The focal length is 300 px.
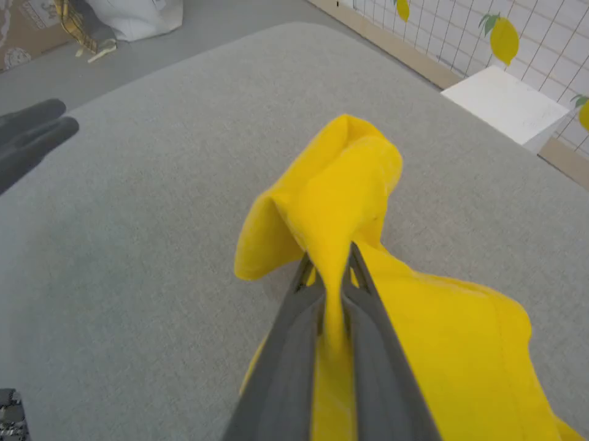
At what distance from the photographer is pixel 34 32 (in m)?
1.217

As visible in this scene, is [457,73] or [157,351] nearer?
[157,351]

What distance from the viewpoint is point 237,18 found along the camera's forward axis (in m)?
1.251

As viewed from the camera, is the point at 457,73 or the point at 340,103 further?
the point at 457,73

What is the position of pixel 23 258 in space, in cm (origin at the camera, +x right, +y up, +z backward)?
(-25.4, -3.5, -29.7)

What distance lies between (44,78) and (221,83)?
1238 mm

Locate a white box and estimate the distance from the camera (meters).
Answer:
(505,104), 0.622 meters

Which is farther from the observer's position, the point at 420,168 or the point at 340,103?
the point at 340,103

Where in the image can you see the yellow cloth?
[345, 196]

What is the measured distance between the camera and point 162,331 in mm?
228

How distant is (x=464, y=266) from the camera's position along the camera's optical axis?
0.217 meters

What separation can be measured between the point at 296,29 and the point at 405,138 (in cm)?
28.7

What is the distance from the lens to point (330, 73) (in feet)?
1.249

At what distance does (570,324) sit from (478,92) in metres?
0.634

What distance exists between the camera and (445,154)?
0.933ft

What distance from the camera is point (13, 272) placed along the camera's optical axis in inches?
11.45

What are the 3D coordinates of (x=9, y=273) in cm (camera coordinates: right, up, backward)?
(-26.2, -4.9, -29.1)

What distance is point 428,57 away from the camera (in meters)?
0.857

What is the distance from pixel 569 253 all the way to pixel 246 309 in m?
0.253
